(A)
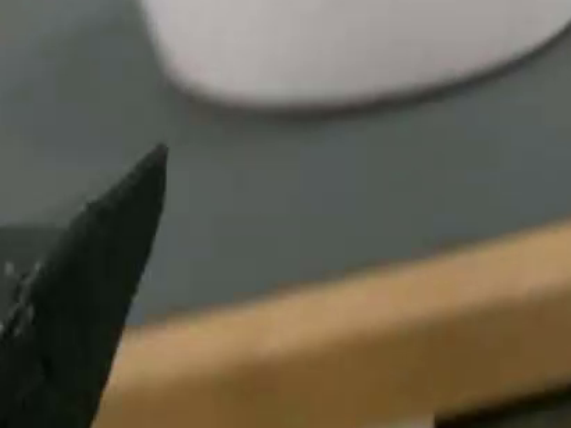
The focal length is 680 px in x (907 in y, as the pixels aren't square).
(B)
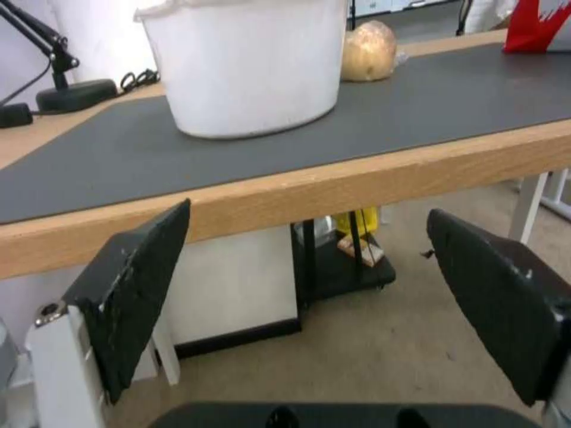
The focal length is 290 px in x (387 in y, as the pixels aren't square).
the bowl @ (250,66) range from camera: 23.5 cm
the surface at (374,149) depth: 22.1 cm
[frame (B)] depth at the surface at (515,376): 8.0 cm
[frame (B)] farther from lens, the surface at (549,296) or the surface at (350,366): the surface at (350,366)
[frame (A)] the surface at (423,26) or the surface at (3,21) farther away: the surface at (3,21)
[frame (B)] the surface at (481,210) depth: 161.0 cm
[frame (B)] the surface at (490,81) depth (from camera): 34.3 cm
